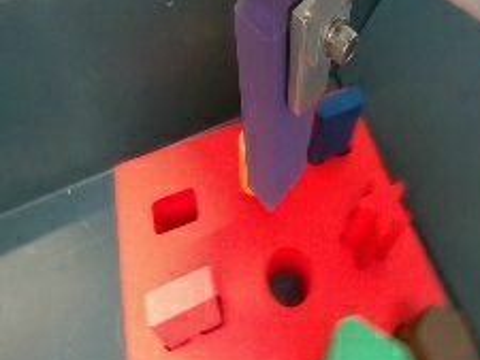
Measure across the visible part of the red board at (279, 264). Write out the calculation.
Physical size ≈ 23.8 cm
Endpoints: (123, 273), (425, 256)
Apparent size = √((425 - 123)² + (273 - 256)²) = 302 px
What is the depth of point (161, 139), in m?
0.357
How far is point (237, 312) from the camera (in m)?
0.244
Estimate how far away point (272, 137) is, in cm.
16.2
